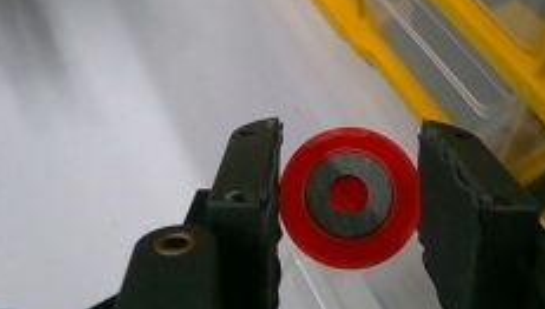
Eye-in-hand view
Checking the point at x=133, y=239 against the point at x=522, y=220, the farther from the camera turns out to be the point at x=133, y=239.
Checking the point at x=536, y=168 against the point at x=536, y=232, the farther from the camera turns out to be the point at x=536, y=168.
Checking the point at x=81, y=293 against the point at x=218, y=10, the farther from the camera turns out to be the point at x=218, y=10.
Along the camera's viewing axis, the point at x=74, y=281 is 0.297 metres out.
